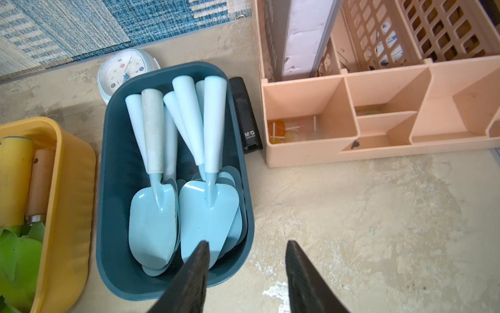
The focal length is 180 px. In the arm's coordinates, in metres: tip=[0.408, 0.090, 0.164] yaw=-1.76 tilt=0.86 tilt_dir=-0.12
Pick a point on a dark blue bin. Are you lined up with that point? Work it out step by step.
Dark blue bin: at (113, 162)
Going straight down, the gripper lands at: (256, 243)
Gap right in the image ≈ -0.175 m
Gap up in the image ≈ 0.086 m
Image right, in the arm's axes = (cos(yaw), sin(yaw)) = (cos(-1.76), sin(-1.76)) = (-0.188, -0.982)
Image up, in the arm's axes = (-sin(yaw), cos(yaw)) = (0.982, -0.188)
Move = gap right * image right + gap up * image up = -0.175 * (-0.188, -0.982) + 0.086 * (0.982, -0.188) = (0.117, 0.156) m
Goal = tip + move = (0.408, 0.090) + (0.117, 0.156) = (0.525, 0.246) m
Length of the move = sqrt(0.117^2 + 0.156^2) = 0.195 m
Lined up (within 0.02 m)? 0.195 >= 0.02, so no
